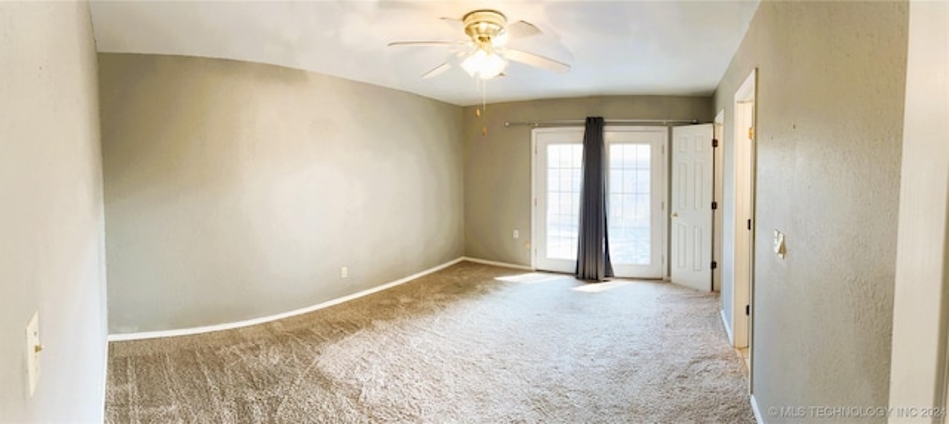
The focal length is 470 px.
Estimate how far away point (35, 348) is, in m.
0.915
